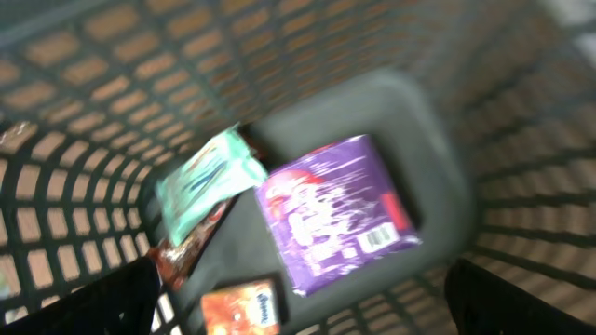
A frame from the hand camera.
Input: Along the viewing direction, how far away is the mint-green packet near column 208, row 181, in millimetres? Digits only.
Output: 301
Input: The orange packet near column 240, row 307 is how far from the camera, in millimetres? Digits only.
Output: 307
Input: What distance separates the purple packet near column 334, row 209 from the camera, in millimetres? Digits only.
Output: 288
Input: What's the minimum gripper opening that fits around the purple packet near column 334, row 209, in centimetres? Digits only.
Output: 12.5
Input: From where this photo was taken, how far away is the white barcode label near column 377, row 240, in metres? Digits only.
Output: 0.282
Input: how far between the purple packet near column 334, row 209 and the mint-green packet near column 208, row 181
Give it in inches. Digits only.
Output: 5.0
